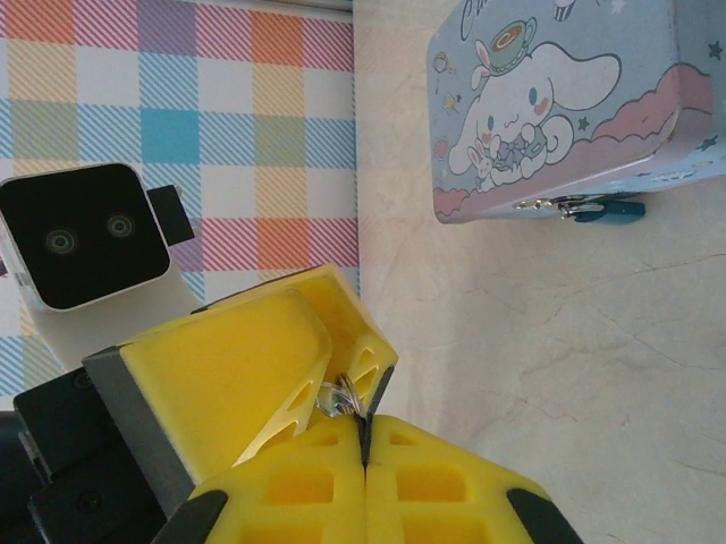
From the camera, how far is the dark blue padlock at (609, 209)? 23.0 centimeters.
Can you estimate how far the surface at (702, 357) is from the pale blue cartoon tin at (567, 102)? 13.8 centimeters.
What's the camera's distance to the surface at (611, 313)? 25.9 centimeters.
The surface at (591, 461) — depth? 27.8 centimeters.
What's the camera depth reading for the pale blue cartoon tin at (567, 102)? 18.7 centimeters.
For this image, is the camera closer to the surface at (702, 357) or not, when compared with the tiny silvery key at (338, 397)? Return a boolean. False
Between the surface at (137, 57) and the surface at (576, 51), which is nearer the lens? The surface at (576, 51).
